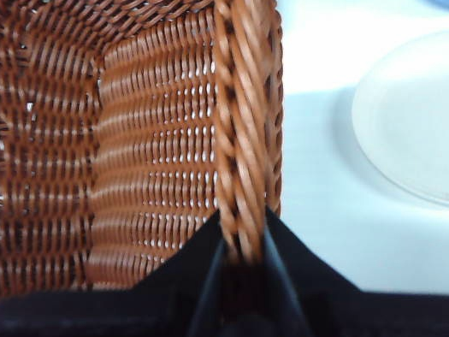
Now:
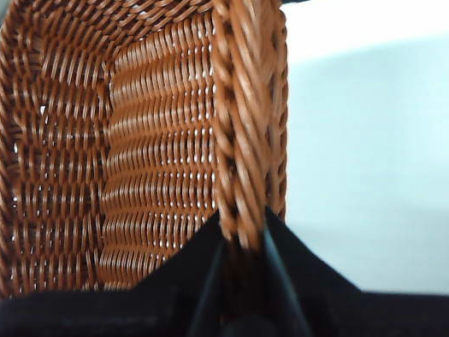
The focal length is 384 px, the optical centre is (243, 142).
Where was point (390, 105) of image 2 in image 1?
hidden
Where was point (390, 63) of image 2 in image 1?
hidden
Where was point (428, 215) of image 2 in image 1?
hidden
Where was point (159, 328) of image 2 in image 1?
on the gripper
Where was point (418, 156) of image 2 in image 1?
hidden
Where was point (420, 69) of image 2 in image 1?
hidden
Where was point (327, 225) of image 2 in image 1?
hidden
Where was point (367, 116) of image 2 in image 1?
hidden
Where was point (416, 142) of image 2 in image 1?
hidden
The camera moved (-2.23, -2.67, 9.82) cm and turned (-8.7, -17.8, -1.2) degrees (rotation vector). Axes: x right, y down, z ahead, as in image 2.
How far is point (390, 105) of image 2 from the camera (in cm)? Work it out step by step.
Match in image 1: hidden, so can't triangulate
Depth ≈ 34.4 cm
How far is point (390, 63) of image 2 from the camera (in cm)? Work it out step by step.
Match in image 1: hidden, so can't triangulate
Depth ≈ 36.4 cm
